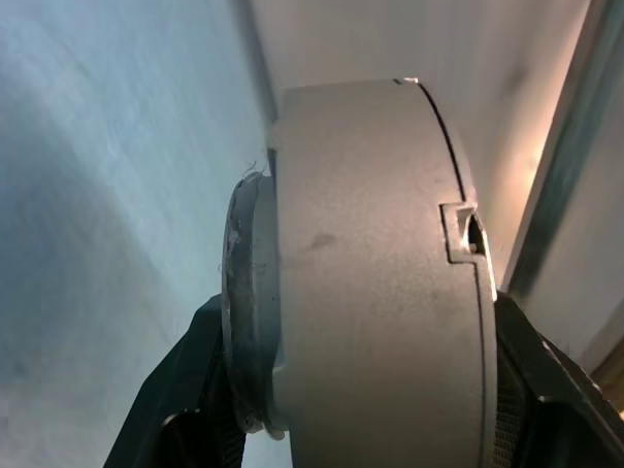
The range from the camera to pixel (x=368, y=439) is 2.4 inches.
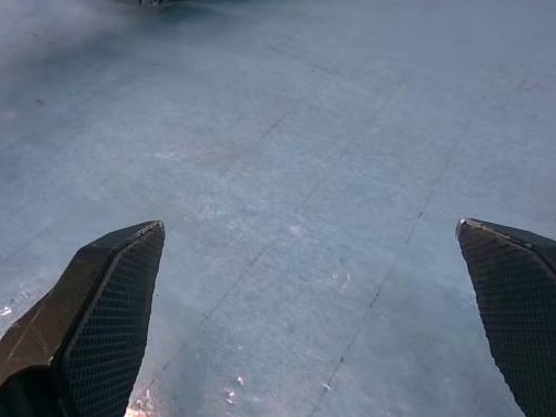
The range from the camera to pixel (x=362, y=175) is 6.7 inches.
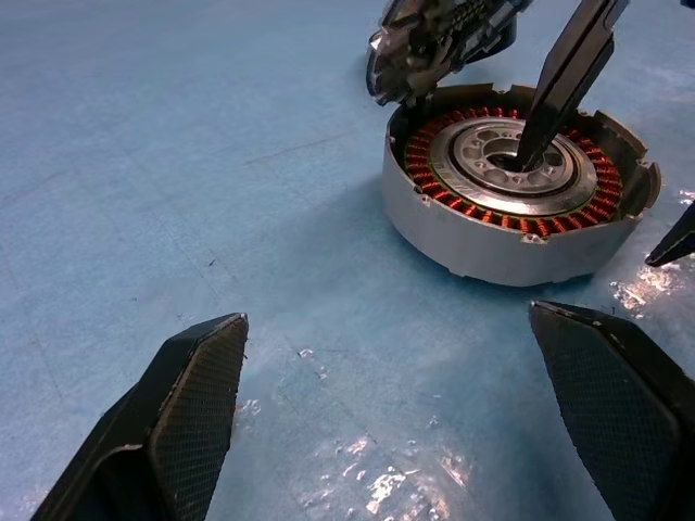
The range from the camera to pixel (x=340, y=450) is 4.5 inches.
